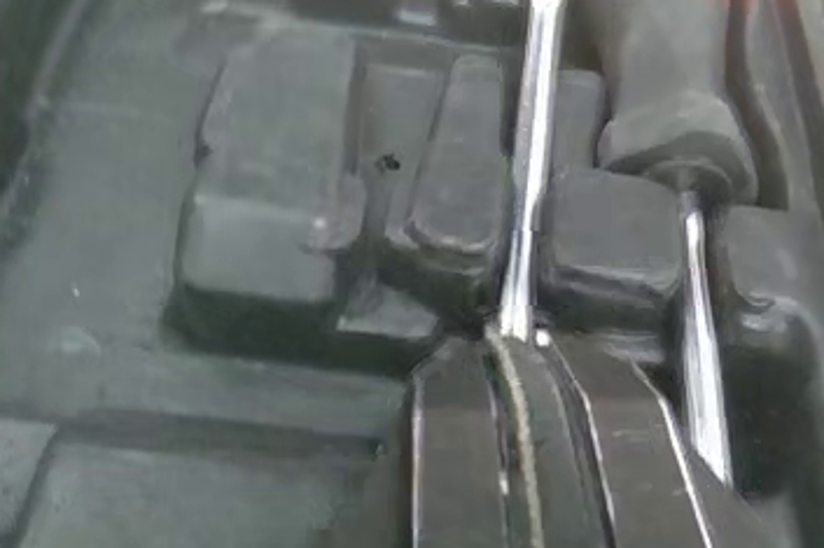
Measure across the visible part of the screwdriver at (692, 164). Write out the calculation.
Physical size ~ 1.9 cm
Edges: (626, 173), (751, 157)
Apparent size = sqrt((751 - 626)**2 + (173 - 157)**2) = 126 px
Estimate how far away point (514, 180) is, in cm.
13.3
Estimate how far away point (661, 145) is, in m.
0.135
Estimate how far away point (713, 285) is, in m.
0.124
